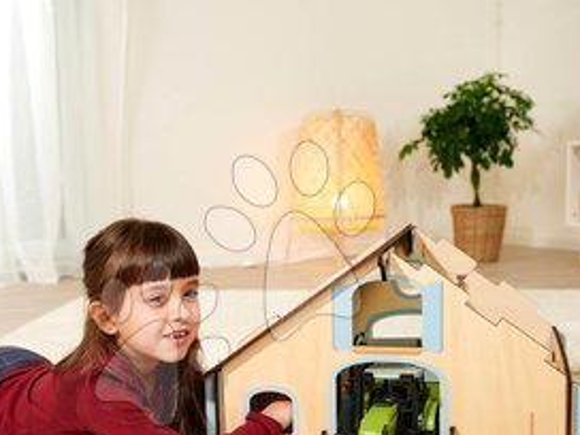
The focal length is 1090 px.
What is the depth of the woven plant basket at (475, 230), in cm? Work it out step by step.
Edge pixels: (481, 204), (481, 262)
Actual size ≈ 21.1 cm
Size in pixels = 262 - 204 = 58 px
Distance from the camera = focal length * actual size / size in pixels = 1090 * 21.1 / 58 = 396.5 cm
